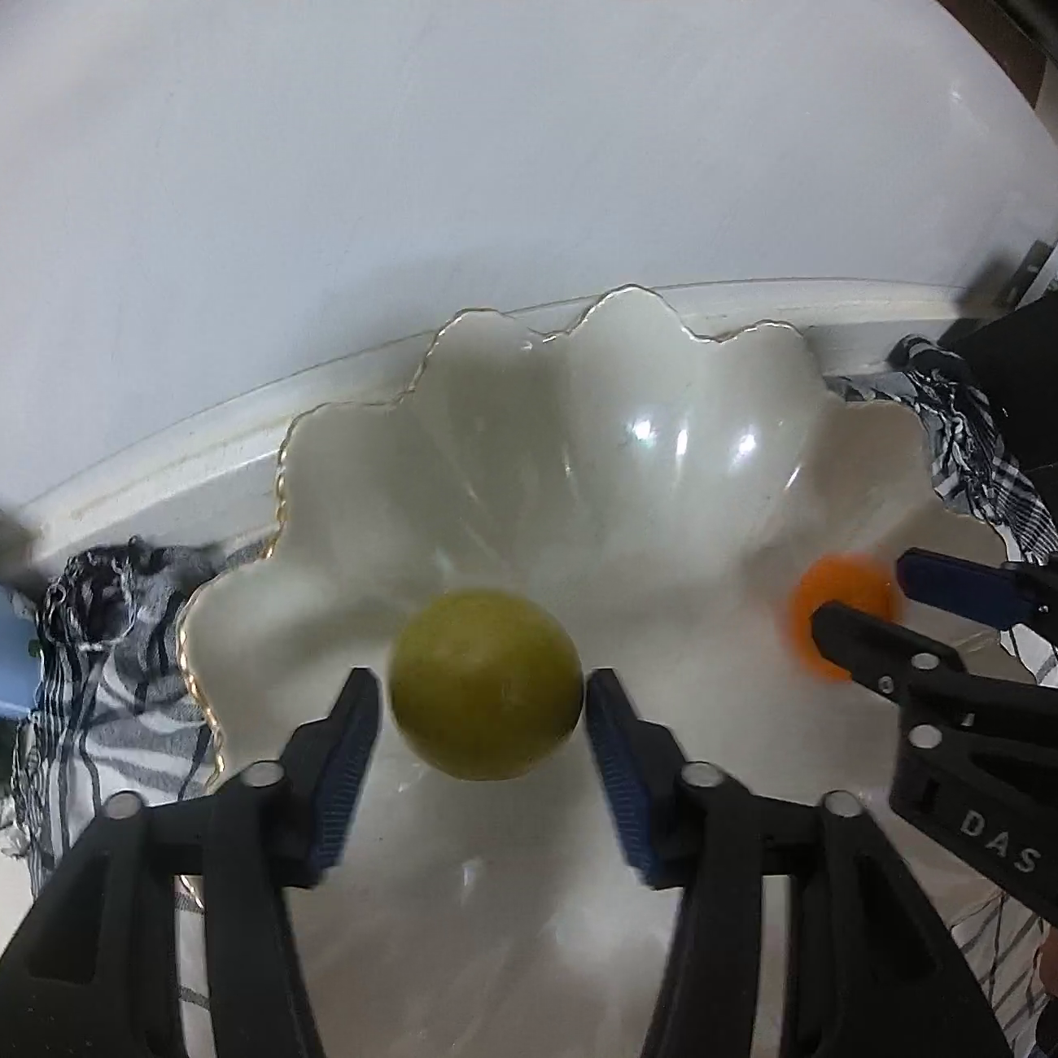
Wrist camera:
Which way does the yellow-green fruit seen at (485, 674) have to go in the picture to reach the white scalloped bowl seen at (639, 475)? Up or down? Up
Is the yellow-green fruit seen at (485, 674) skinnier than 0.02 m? No
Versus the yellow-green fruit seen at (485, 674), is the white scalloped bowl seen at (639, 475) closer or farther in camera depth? Farther
